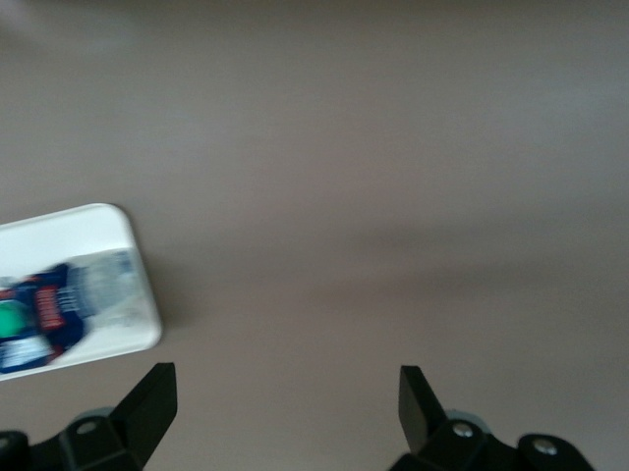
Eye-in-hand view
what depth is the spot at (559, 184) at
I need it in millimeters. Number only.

523

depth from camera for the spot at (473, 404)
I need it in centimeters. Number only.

57.8

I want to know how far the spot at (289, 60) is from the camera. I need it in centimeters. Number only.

49.8

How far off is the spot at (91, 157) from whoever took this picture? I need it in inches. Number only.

20.5

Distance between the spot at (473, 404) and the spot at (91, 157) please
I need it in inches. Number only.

26.1

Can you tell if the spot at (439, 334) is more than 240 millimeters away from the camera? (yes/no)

yes

